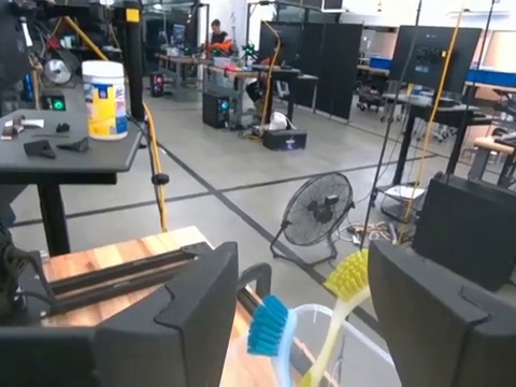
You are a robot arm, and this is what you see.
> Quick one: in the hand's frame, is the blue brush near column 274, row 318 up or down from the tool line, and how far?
0.209 metres down
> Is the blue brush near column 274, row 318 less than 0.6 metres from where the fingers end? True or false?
true
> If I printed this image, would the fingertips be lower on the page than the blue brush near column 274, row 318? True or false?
false
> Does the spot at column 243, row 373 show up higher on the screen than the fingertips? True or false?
false
